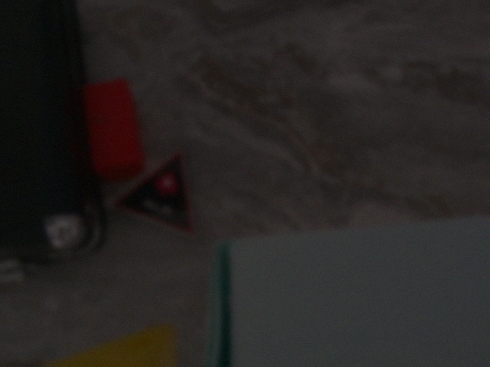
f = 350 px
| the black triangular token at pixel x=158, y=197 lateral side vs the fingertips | left |
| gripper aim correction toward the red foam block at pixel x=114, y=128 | left by 0.065 m; up by 0.025 m |
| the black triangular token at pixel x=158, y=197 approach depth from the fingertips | 0.147 m |
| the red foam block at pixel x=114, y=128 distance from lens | 0.221 m |
